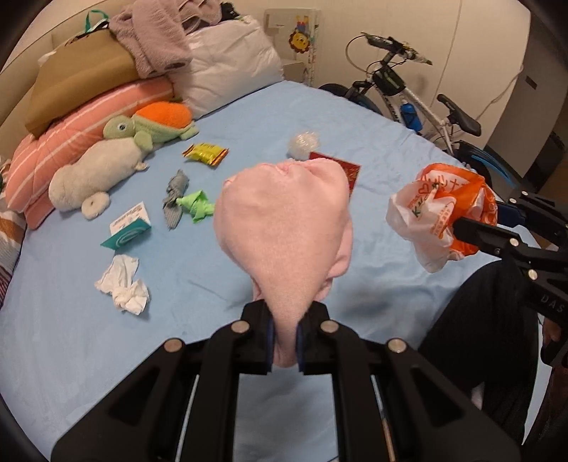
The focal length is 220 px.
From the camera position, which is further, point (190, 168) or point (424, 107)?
point (424, 107)

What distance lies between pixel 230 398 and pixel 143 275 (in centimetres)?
32.9

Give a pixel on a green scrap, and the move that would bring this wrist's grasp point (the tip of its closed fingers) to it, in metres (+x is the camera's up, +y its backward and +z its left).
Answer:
(197,208), offset (0.074, -0.222, 0.151)

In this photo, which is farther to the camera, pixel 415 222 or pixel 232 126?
pixel 232 126

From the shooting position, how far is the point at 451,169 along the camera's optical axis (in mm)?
102

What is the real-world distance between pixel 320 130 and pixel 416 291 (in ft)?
1.53

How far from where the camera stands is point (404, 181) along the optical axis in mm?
447

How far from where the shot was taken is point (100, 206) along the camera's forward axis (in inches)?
13.75

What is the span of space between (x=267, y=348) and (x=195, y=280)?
26.1 centimetres

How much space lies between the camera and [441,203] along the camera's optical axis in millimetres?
105

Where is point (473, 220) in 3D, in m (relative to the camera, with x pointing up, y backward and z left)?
(0.007, -0.104, -0.124)

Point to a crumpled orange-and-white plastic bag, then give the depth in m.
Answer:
(437, 213), 0.106 m

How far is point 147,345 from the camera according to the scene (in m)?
0.23

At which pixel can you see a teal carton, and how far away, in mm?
[130,230], 302 mm

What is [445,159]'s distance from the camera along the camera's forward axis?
530 mm

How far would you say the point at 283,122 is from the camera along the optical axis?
56.0cm

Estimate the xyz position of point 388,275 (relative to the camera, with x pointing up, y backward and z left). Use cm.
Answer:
(-7.0, -31.1, -16.2)

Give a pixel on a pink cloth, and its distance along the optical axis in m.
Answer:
(284, 227), 0.098 m

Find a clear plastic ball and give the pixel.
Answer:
[303, 145]

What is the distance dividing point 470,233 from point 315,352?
0.12 meters

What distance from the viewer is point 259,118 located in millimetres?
571

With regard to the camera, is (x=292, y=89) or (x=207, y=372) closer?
(x=207, y=372)

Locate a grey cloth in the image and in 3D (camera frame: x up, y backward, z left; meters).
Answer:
(174, 194), at (0.067, -0.366, 0.208)
